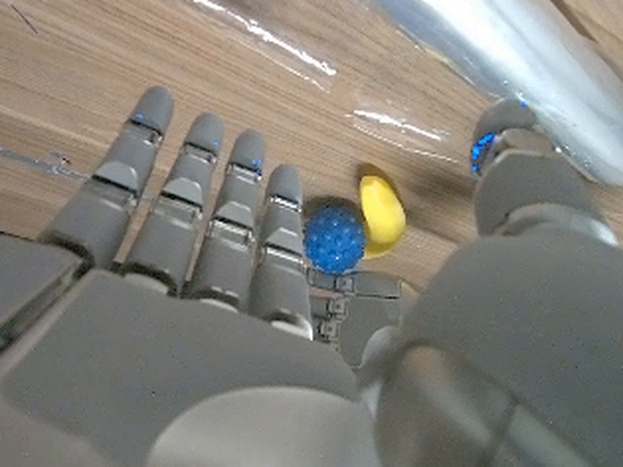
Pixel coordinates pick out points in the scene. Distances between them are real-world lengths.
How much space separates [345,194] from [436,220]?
0.344ft

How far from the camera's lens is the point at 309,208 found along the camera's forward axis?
45.6 centimetres

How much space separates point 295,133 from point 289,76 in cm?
6.3

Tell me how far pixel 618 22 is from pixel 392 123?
13.3cm

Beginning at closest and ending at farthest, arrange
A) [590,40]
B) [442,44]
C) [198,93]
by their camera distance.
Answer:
1. [442,44]
2. [590,40]
3. [198,93]

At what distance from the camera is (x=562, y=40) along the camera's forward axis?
220mm

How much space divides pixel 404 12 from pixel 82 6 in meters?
0.181

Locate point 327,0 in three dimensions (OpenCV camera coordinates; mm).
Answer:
(7, -116, 232)

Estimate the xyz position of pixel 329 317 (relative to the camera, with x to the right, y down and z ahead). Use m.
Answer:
(0.014, 0.073, 0.432)

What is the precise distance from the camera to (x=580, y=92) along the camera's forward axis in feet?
0.785

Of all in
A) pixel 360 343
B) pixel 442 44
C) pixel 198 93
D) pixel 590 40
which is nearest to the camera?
pixel 442 44

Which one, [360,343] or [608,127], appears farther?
[360,343]

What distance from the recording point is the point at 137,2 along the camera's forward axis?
9.11 inches

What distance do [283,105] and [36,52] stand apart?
0.171 m

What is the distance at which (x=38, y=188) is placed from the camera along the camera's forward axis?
44.8 centimetres

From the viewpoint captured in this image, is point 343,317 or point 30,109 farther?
point 343,317

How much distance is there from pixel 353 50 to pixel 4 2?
20.8cm

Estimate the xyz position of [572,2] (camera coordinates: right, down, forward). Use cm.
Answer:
(13.0, -10.8, 23.3)

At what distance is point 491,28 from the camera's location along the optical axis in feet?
0.647

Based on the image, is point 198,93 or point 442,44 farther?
point 198,93

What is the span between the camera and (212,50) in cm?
26.4

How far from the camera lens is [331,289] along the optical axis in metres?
0.441

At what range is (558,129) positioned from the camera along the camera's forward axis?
0.852ft
